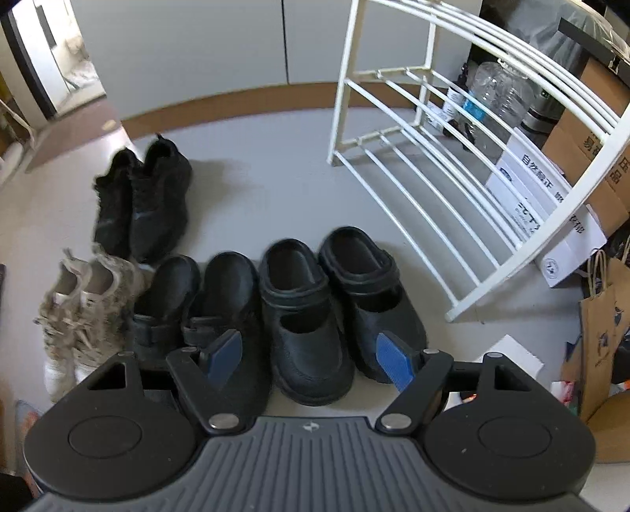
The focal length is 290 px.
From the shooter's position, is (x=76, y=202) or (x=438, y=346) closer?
(x=438, y=346)

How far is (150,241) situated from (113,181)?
17.3 centimetres

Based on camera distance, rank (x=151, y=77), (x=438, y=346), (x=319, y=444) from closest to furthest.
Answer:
1. (x=319, y=444)
2. (x=438, y=346)
3. (x=151, y=77)

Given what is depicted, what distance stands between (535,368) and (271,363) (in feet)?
1.552

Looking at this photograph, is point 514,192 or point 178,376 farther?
point 514,192

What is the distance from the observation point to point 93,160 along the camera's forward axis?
2.199 feet

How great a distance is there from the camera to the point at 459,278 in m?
0.483

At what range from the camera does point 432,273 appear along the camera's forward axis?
45.4cm

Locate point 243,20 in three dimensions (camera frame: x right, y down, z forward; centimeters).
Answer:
(-15.4, -53.8, 45.3)

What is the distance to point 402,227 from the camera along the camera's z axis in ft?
1.608

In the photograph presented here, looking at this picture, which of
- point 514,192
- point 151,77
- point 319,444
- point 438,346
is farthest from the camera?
point 151,77

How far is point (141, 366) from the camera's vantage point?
0.244 feet

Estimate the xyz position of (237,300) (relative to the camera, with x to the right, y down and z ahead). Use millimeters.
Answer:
(-120, 51, 445)

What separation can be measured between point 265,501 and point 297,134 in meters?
0.729

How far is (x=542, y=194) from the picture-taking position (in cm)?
42.4

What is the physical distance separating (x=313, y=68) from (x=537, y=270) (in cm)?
69.7

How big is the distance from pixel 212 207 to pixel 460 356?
542mm

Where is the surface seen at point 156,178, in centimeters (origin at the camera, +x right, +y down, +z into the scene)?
(-30.3, -17.1, 48.4)

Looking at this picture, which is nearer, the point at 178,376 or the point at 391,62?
the point at 178,376

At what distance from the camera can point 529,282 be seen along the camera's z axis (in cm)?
48.2

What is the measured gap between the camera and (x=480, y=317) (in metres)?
0.454

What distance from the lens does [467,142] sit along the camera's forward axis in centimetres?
36.3

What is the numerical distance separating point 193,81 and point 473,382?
78.6 centimetres
